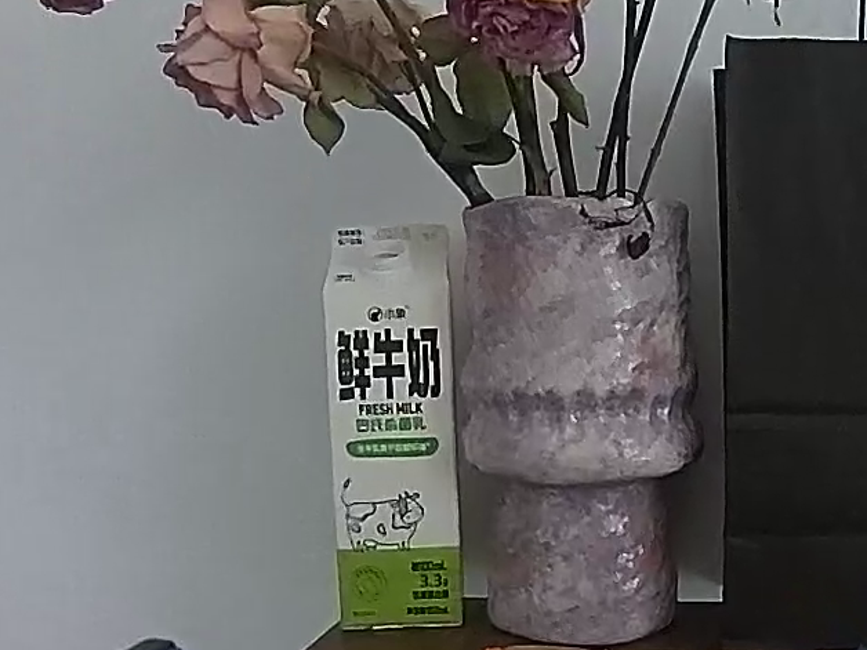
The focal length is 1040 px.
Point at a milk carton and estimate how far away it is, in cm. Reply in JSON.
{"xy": [395, 501], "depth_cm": 58.4}
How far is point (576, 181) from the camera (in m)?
0.527
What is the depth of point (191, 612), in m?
0.730
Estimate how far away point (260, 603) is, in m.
0.716
